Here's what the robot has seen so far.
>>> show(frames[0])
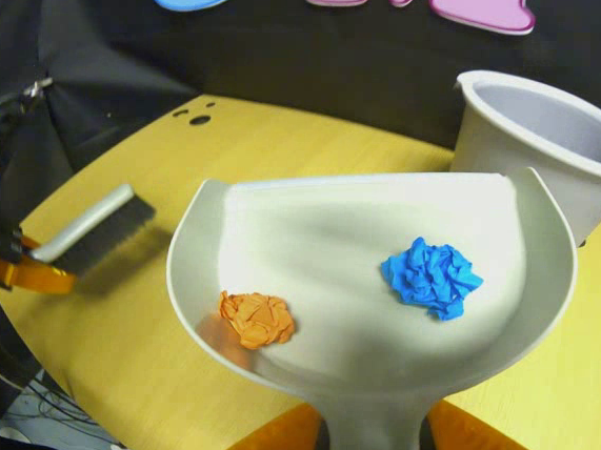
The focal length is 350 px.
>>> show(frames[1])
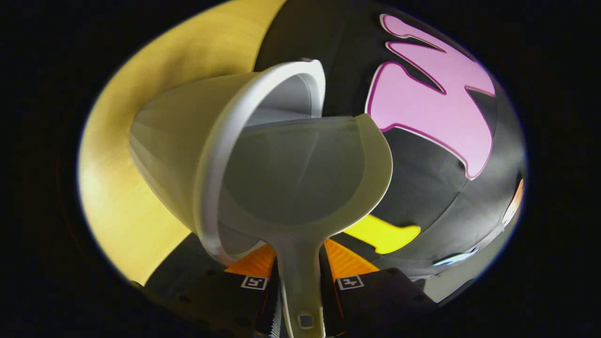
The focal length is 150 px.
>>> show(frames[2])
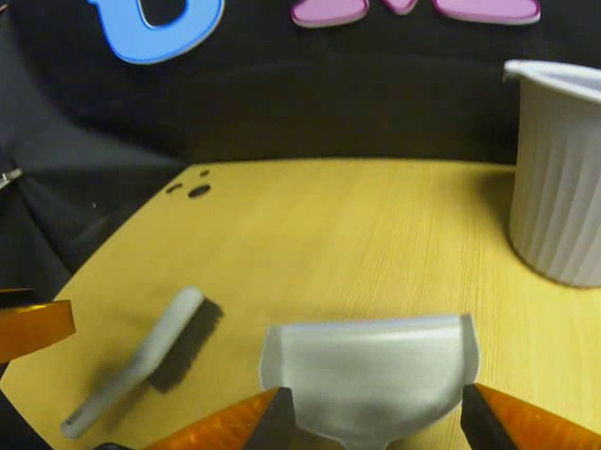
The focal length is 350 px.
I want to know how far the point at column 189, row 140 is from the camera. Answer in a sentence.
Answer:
From the lens, the point at column 189, row 140 is about 0.722 meters away.
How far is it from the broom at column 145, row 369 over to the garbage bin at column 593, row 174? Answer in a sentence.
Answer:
The broom at column 145, row 369 and the garbage bin at column 593, row 174 sit about 0.470 meters from each other.
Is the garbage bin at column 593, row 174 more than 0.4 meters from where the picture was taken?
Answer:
No
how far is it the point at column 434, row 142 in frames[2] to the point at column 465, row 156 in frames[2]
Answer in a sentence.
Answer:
The distance of the point at column 434, row 142 in frames[2] from the point at column 465, row 156 in frames[2] is about 0.067 meters.
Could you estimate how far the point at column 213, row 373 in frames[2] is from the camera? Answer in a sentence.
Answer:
The z-distance from the camera to the point at column 213, row 373 in frames[2] is 0.319 meters.
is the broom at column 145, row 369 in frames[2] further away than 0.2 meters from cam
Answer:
Yes
